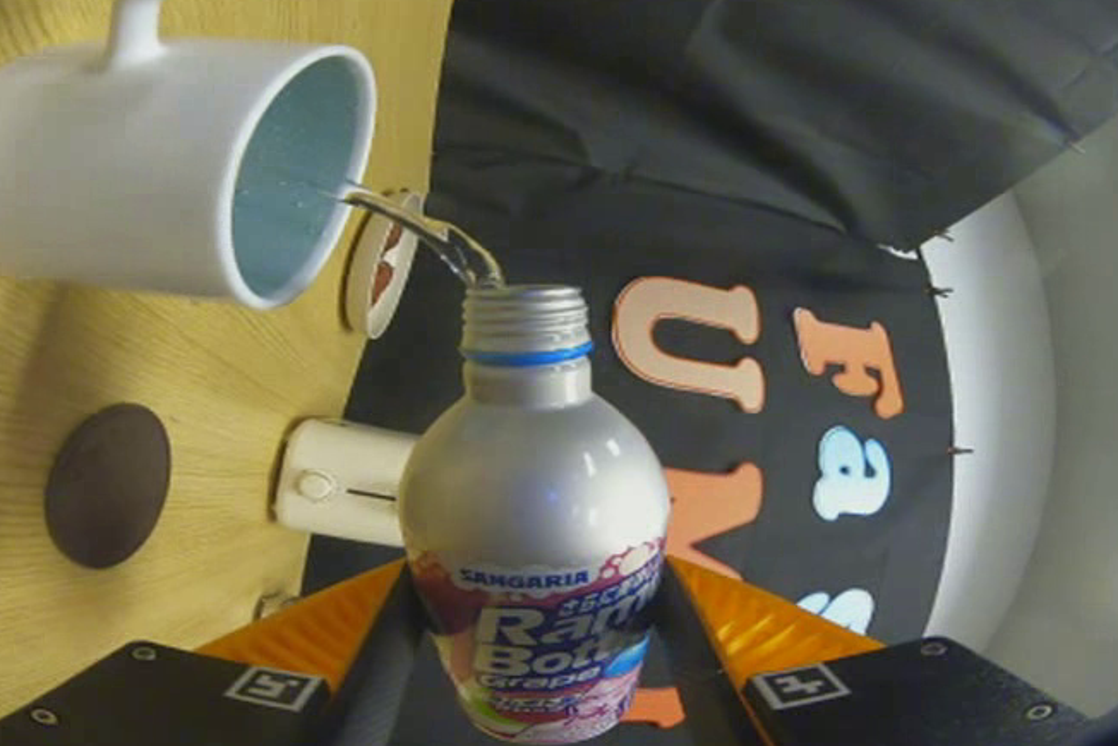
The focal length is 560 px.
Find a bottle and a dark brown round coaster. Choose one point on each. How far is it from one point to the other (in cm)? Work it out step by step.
Bottle: pixel (535, 487), depth ≈ 10.5 cm
Dark brown round coaster: pixel (117, 458), depth ≈ 19.5 cm
Gap across the image ≈ 18.0 cm
Depth gap = 19.5 − 10.5 = 9.0 cm
Straight-line distance = √(gap across the image² + depth gap²) = √(18.0² + 9.0²) = 20.1 cm
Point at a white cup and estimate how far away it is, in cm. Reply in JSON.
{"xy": [139, 167], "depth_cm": 5.1}
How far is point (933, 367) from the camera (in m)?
0.97
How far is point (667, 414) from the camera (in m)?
0.88
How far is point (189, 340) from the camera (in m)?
0.25
